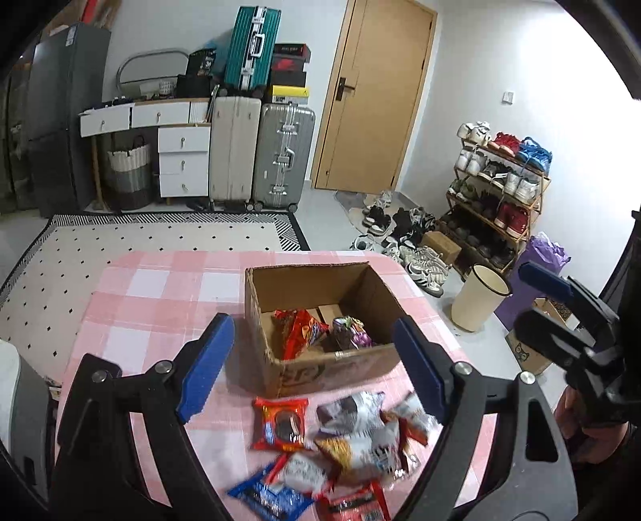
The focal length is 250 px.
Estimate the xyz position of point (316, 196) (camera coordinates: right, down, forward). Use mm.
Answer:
(24, -479, 2119)

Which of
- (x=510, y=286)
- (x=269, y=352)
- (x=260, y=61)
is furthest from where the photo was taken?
(x=260, y=61)

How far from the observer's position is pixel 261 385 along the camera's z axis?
290mm

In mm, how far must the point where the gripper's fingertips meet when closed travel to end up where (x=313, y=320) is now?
207

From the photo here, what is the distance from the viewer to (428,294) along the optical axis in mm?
1245

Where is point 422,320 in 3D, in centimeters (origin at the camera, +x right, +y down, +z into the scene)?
(22.0, 14.0, 45.0)

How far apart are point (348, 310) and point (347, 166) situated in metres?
2.020

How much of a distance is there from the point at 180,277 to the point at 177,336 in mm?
138

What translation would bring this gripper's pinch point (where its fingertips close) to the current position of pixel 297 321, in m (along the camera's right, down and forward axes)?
(-0.022, 0.056, 0.178)

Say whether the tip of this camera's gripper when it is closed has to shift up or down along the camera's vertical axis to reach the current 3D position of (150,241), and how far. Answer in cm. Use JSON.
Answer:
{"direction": "up", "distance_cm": 9.1}

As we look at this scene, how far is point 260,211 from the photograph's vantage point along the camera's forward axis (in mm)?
1664

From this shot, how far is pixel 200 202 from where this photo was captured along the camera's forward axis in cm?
155.7

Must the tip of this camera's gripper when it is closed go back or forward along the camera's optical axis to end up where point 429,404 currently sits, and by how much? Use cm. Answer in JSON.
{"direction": "back", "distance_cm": 6.1}

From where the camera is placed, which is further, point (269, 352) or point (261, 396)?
point (261, 396)

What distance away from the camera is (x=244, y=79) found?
3.898 ft

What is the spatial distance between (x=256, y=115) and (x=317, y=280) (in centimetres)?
131.6

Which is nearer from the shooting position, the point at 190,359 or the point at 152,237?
the point at 190,359

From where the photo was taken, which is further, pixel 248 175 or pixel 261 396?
pixel 248 175

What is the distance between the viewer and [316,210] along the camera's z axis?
1.857 metres

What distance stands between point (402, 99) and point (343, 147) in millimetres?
788

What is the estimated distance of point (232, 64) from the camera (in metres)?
1.111

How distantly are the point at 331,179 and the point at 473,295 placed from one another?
1.663 m

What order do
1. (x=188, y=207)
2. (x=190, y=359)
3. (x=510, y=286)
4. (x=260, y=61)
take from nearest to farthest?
(x=190, y=359) → (x=510, y=286) → (x=260, y=61) → (x=188, y=207)

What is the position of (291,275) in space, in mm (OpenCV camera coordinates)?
(-33, 36, 357)

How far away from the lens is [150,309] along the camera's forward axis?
344mm

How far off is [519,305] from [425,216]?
42.92 inches

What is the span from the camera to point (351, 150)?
213.3cm
